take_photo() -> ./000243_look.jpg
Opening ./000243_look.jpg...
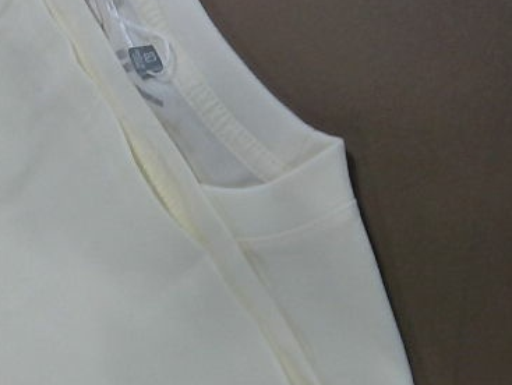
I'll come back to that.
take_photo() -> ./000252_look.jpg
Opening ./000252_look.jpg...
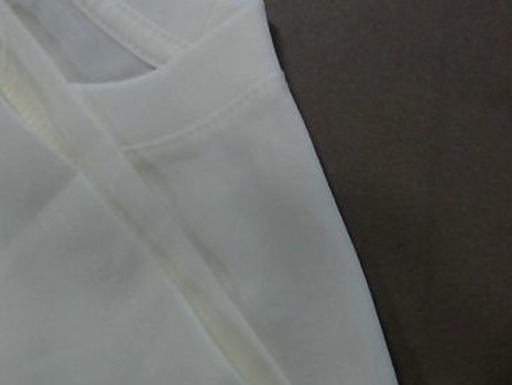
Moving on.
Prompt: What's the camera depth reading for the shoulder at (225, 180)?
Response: 17.7 centimeters

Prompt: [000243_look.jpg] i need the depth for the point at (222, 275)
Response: 25.5 centimeters

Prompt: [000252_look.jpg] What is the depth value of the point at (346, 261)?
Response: 16.6 centimeters

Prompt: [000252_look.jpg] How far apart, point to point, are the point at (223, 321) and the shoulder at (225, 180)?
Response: 3.7 centimeters

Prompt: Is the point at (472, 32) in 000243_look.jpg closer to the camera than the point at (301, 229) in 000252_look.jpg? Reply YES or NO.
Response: NO

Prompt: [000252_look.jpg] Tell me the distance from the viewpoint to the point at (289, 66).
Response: 17.7 centimeters

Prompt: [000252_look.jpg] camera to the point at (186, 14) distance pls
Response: 18.5 centimeters

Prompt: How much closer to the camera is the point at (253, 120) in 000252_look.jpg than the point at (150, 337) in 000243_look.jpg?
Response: 9.4 centimeters

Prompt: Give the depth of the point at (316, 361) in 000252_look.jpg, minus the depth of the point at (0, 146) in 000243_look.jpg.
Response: -14.7 centimeters

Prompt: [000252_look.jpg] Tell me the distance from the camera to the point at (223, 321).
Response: 17.3 centimeters

